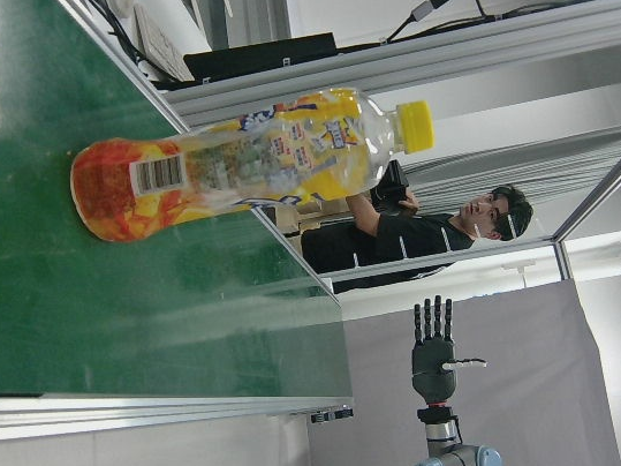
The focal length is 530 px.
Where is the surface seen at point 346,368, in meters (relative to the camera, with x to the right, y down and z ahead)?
(0.096, 0.365, 1.420)

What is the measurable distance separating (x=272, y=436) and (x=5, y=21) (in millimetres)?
1208

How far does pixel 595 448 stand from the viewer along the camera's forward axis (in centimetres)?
153.2

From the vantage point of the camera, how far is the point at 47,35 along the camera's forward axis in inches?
13.11

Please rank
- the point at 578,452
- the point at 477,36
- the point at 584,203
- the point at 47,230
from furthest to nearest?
1. the point at 578,452
2. the point at 584,203
3. the point at 477,36
4. the point at 47,230

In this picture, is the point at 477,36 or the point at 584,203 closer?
the point at 477,36

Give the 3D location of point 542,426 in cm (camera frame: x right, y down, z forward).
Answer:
(70.9, 59.1, 158.0)

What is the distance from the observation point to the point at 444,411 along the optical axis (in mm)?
1280

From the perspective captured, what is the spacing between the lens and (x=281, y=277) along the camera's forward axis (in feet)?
2.800

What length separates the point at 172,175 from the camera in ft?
1.037

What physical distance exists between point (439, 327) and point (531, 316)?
488 mm

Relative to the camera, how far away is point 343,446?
169.2 centimetres

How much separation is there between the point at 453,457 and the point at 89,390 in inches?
43.16

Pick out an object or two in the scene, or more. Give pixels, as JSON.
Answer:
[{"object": "person", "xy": [426, 219]}]

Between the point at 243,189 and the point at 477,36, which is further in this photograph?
the point at 477,36

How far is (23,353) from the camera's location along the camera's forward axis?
261mm

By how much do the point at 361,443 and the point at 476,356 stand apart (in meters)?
0.464

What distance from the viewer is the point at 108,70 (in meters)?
0.402
